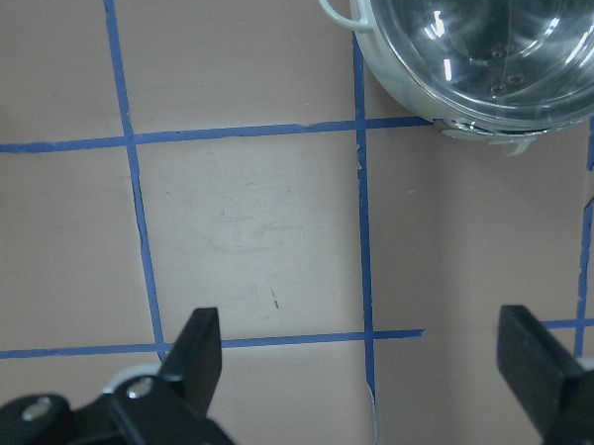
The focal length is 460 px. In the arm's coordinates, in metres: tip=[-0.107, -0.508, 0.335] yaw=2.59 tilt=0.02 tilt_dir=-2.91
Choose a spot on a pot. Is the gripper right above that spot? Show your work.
Pot: at (502, 56)
Going straight down, the gripper lands at: (338, 182)
Offset right in the image: about 0.148 m
Offset up in the image: about 0.119 m
Image right, in the arm's axes = (cos(yaw), sin(yaw)) = (cos(2.59), sin(2.59)) = (-0.852, 0.524)
Image up, in the arm's axes = (-sin(yaw), cos(yaw)) = (-0.524, -0.852)
Move = offset right * image right + offset up * image up = 0.148 * (-0.852, 0.524) + 0.119 * (-0.524, -0.852) = (-0.188, -0.024) m
New position = tip + move = (-0.107, -0.508) + (-0.188, -0.024) = (-0.295, -0.532) m
Length of the move = sqrt((-0.188)^2 + (-0.024)^2) = 0.190 m
Lined up (within 0.02 m)? 0.190 >= 0.02, so no
